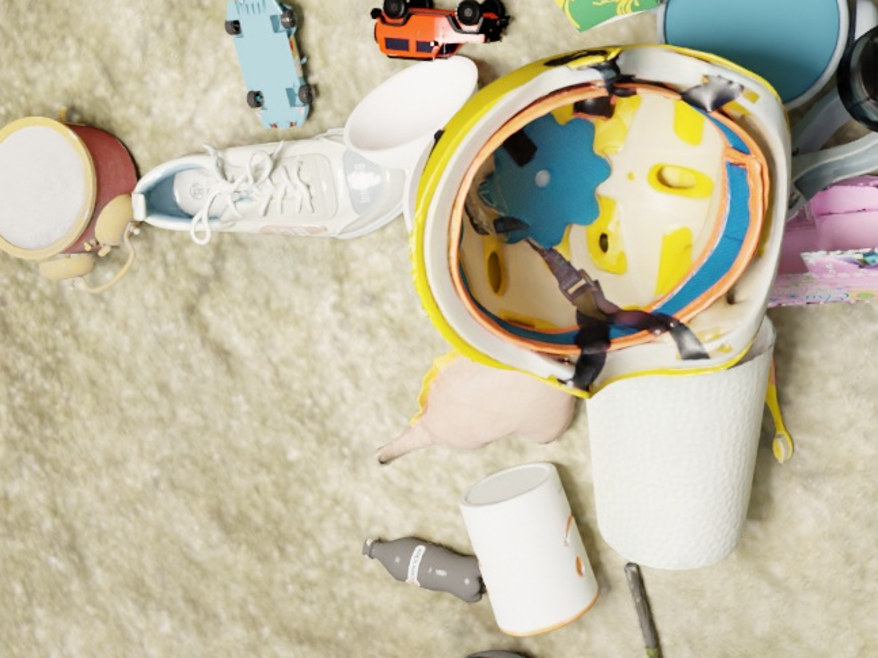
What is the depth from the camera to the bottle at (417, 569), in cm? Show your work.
Opposite edges: (363, 546), (483, 583)
Real size parallel to the image plane ≈ 10.4 cm
Size in the image = sqrt((483 - 363)^2 + (583 - 546)^2) = 126 px
Focal length ≈ 1250 px
Depth = focal length * real size / size in the image = 1250 * 10.4 / 126 = 103.2 cm
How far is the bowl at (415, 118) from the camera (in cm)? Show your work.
Opposite edges: (457, 56), (370, 161)
Real size parallel to the image plane ≈ 10.1 cm
Size in the image = sqrt((457 - 370)^2 + (161 - 56)^2) = 136 px
Depth = focal length * real size / size in the image = 1250 * 10.1 / 136 = 92.8 cm
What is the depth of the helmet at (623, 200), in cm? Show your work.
Opposite edges: (411, 216), (785, 216)
Real size parallel to the image plane ≈ 22.8 cm
Size in the image = 785 - 411 = 374 px
Depth = focal length * real size / size in the image = 1250 * 22.8 / 374 = 76.2 cm
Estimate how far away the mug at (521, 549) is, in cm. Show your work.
Opposite edges: (501, 470), (554, 630)
Real size parallel to the image plane ≈ 13.0 cm
Size in the image = sqrt((554 - 501)^2 + (630 - 470)^2) = 169 px
Depth = focal length * real size / size in the image = 1250 * 13.0 / 169 = 96.2 cm
